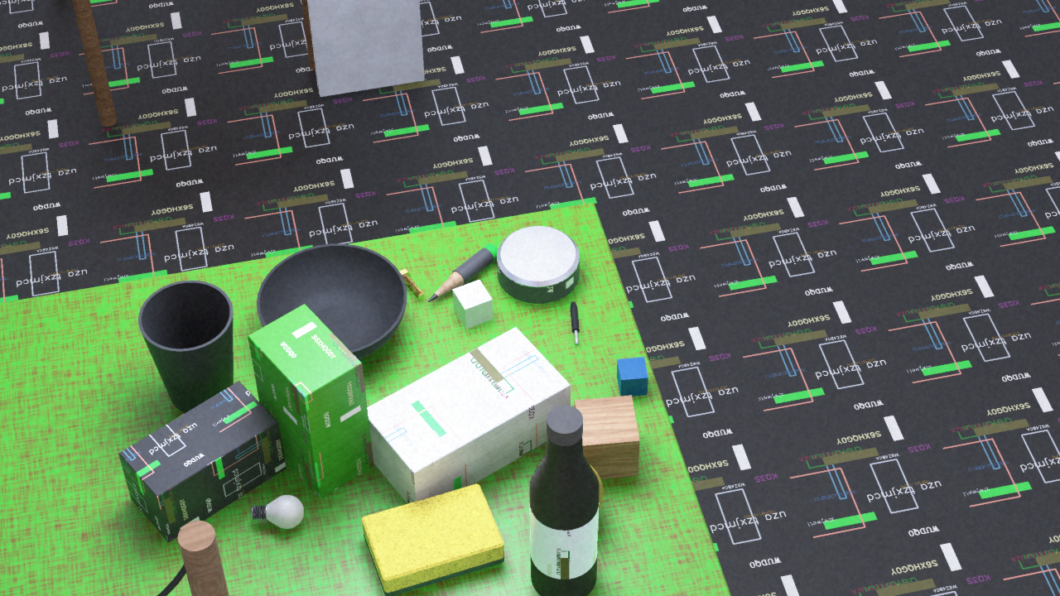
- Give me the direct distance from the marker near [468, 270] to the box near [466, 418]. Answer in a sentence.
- As the crow flies, the marker near [468, 270] to the box near [466, 418] is 24 cm.
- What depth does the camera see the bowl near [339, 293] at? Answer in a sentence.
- The bowl near [339, 293] is at a depth of 201 cm.
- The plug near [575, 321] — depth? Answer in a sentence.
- The estimated depth of the plug near [575, 321] from the camera is 199 cm.
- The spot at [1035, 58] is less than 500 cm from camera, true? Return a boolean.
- true
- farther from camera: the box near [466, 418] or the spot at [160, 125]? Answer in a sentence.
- Seen from the camera, of the box near [466, 418] and the spot at [160, 125] the further one is the spot at [160, 125].
